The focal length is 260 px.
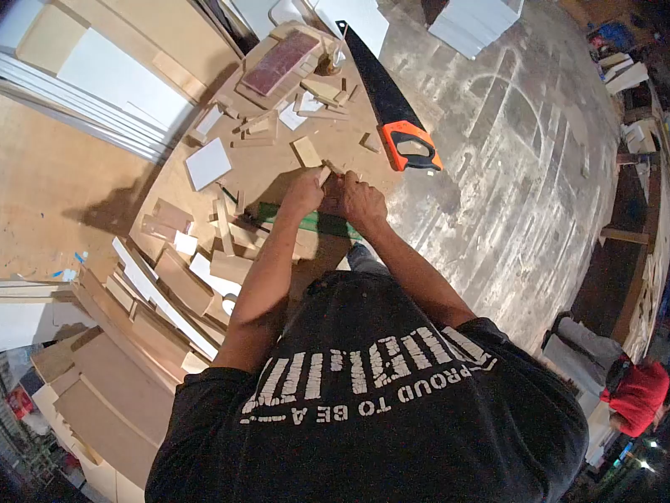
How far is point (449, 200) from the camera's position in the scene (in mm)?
1478

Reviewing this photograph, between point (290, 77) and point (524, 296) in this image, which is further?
point (524, 296)

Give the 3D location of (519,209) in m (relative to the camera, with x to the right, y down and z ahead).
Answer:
(1.377, -0.298, 1.536)

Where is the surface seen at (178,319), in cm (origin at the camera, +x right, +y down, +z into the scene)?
(-40.3, 17.9, 56.1)

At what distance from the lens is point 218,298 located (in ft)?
1.950

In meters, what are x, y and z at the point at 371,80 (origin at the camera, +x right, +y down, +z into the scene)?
(0.099, -0.453, 0.571)

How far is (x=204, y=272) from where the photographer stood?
56.9 cm

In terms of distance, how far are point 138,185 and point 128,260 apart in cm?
62.1

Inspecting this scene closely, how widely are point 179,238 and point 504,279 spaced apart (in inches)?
77.37

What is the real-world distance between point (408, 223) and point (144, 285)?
134.7 cm

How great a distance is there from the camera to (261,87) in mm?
526

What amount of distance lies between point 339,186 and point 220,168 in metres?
0.278

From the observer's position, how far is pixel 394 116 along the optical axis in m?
0.580

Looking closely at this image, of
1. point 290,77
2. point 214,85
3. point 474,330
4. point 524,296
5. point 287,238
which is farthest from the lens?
point 524,296

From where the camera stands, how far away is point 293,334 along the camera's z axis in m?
0.329

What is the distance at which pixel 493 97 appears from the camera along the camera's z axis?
4.483 ft

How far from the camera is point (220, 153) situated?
52.4 centimetres

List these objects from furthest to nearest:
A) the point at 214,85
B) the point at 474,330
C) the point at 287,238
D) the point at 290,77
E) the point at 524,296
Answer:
the point at 524,296, the point at 214,85, the point at 290,77, the point at 287,238, the point at 474,330

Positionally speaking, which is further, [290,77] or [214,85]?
[214,85]

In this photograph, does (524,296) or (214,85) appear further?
(524,296)

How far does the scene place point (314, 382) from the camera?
0.725 ft

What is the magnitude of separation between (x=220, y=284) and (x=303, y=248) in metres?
0.223

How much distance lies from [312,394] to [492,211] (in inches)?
68.95
